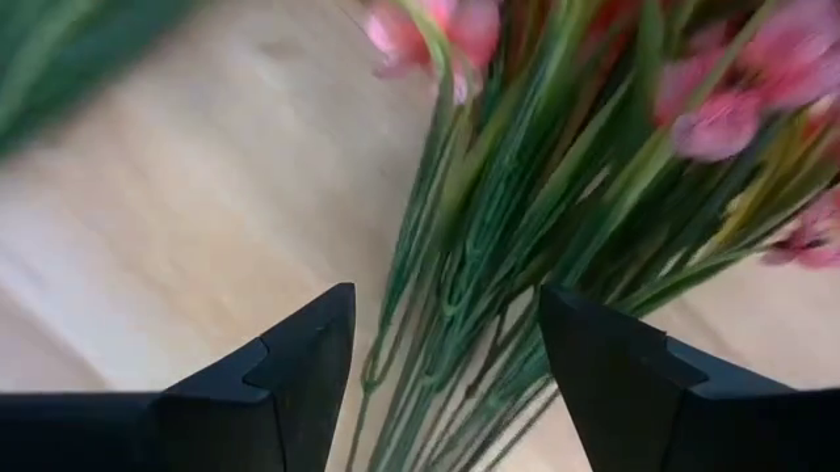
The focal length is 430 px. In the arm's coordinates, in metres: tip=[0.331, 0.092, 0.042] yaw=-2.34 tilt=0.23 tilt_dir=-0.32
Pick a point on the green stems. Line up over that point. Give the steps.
Green stems: pixel (505, 283)
Where the gripper would land: (460, 272)
Offset right in the image ~ 0.015 m
Offset up in the image ~ -0.004 m
Image right, in the arm's axes = (cos(yaw), sin(yaw)) = (cos(-2.34), sin(-2.34)) = (-0.696, -0.718)
Image up, in the arm's axes = (-sin(yaw), cos(yaw)) = (0.718, -0.696)
Move = offset right * image right + offset up * image up = 0.015 * (-0.696, -0.718) + (-0.004) * (0.718, -0.696) = (-0.013, -0.008) m
Goal = tip + move = (0.331, 0.092) + (-0.013, -0.008) = (0.318, 0.084) m
Length of the move = sqrt((-0.013)**2 + (-0.008)**2) = 0.015 m
Lined up before the move (within 0.02 m)? 0.015 < 0.02, so yes
